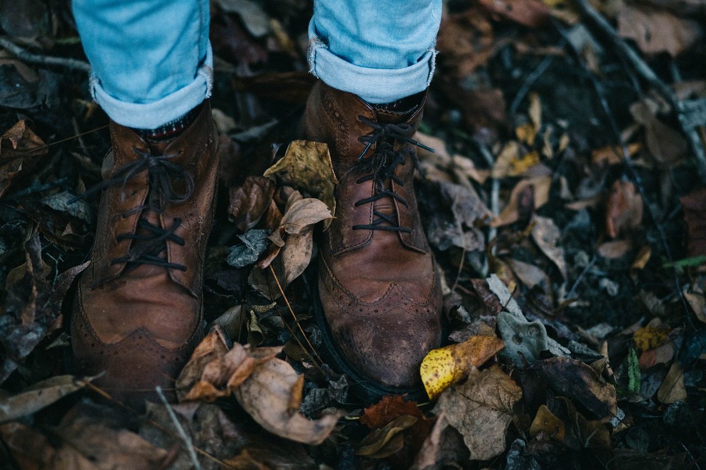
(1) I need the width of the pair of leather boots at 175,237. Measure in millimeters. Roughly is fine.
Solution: around 303 millimetres
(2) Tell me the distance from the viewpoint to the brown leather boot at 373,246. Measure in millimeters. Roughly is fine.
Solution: around 618 millimetres
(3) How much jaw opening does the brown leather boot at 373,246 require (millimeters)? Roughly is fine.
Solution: around 94 millimetres
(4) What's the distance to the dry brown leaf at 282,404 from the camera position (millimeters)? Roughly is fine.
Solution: around 518 millimetres
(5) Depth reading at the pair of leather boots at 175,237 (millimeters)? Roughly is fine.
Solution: around 568 millimetres
